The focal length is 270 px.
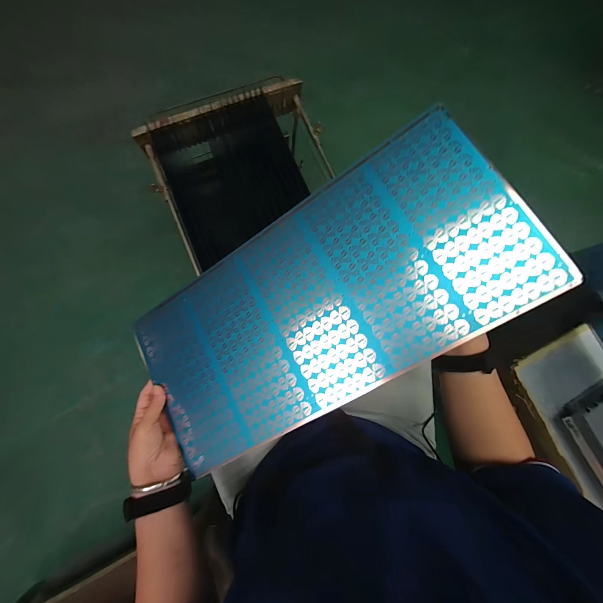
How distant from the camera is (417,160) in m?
0.324

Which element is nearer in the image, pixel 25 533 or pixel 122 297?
pixel 25 533

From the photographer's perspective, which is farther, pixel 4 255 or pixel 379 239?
pixel 4 255

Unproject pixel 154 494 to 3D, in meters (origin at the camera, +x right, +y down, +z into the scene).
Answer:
(-0.184, 0.241, 0.344)

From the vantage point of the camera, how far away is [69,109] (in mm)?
1068

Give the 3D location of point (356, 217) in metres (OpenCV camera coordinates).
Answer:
(0.069, -0.105, 0.342)

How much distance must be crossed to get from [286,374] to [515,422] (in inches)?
11.22

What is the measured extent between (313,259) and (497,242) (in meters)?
0.204

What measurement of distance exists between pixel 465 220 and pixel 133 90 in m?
1.441

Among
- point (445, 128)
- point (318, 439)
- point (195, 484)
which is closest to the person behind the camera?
point (445, 128)

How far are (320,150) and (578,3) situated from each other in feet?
5.707

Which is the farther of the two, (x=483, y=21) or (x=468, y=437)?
(x=483, y=21)

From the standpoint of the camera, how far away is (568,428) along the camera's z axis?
0.487 m

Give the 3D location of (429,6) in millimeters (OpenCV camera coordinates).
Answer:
(693, -1593, 1485)

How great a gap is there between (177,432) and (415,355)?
337 millimetres

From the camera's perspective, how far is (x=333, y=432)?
1.293 feet

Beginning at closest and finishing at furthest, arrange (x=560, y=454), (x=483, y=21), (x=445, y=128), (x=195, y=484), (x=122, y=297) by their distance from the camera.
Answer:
(x=445, y=128)
(x=560, y=454)
(x=195, y=484)
(x=122, y=297)
(x=483, y=21)

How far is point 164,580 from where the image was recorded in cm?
30.8

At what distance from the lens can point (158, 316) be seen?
41.8cm

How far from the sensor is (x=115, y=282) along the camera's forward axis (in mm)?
1247

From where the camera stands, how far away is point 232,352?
37.8 cm

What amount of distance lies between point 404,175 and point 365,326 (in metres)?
0.186

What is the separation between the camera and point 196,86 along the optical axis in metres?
1.327
